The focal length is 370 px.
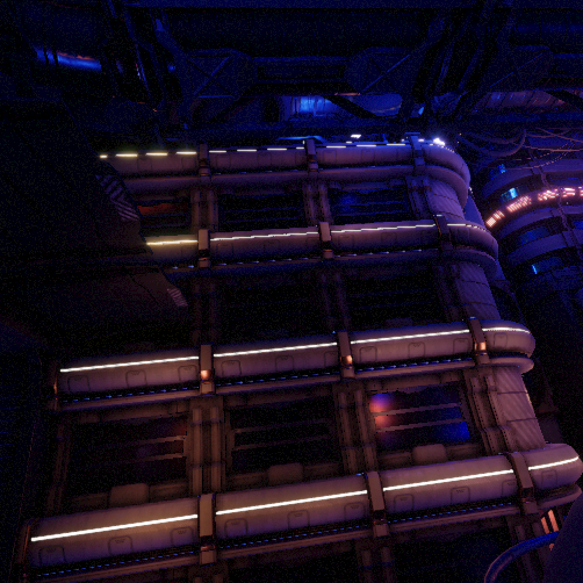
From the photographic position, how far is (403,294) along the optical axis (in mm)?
15541

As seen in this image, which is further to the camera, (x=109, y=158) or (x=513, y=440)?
(x=109, y=158)

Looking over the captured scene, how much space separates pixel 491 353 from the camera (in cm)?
1379

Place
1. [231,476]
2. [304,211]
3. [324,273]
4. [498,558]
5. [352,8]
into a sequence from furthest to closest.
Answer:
[304,211] > [324,273] > [231,476] > [352,8] > [498,558]

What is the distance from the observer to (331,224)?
16248mm

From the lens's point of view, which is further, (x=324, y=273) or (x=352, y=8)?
(x=324, y=273)

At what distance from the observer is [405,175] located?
17.6 meters

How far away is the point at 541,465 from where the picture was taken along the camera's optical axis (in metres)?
11.9

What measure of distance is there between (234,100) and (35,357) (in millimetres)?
13248

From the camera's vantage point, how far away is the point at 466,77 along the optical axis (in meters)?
6.15

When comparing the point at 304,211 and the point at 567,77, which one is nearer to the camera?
the point at 567,77

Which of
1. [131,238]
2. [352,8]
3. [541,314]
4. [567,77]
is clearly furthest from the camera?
[541,314]

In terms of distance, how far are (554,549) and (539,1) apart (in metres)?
7.10

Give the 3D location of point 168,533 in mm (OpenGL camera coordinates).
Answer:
(-3470, -6883, -10722)

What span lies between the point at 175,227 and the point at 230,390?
782 cm

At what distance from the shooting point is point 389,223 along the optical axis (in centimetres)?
1553

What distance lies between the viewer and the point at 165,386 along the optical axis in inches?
505

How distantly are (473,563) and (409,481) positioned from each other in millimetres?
3491

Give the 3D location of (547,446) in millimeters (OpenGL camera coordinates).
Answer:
(9536, -5762, -13585)

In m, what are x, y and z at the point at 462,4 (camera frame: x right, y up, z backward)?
(2.37, 3.97, -5.03)

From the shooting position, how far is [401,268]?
15.9 m

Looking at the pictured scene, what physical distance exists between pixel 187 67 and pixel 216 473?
11195 mm

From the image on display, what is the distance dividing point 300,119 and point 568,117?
87.3 feet
